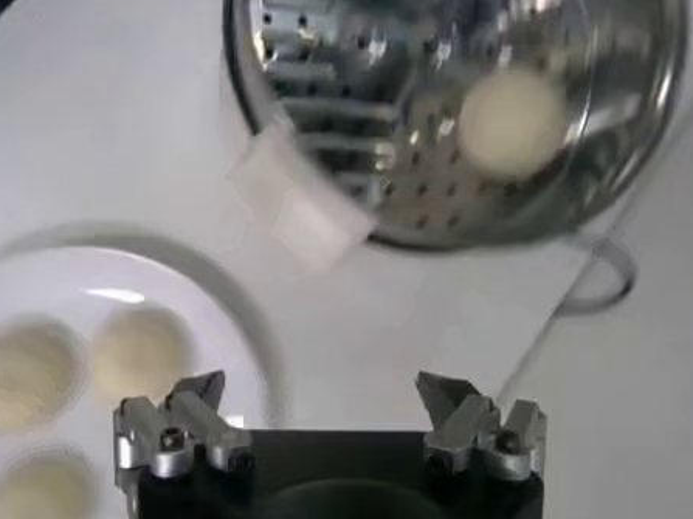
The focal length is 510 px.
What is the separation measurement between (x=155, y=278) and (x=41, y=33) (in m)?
0.23

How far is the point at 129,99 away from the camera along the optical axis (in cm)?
42.5

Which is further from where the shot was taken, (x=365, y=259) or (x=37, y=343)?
(x=365, y=259)

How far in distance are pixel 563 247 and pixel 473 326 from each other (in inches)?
5.23

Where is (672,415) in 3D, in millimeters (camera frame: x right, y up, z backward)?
(293, -142, -486)

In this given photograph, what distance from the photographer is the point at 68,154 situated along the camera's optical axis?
1.339 ft

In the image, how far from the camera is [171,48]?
43.7 cm

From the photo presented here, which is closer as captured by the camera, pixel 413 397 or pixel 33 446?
pixel 33 446

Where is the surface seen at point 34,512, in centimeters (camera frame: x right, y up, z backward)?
(-25.0, -20.3, -38.1)

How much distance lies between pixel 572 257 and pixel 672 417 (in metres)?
0.17

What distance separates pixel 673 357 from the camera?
0.50 metres

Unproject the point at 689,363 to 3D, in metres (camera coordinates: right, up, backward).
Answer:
(0.317, -0.097, -0.501)

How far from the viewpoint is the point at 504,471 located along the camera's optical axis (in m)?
0.15

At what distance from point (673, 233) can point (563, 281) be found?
0.11 metres

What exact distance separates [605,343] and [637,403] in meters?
0.06

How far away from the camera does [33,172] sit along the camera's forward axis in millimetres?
399

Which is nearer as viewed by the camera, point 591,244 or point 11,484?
point 11,484

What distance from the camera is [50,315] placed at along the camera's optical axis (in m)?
0.39

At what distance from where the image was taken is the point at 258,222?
1.497ft

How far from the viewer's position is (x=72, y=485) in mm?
393

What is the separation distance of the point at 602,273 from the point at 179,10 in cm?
49.5
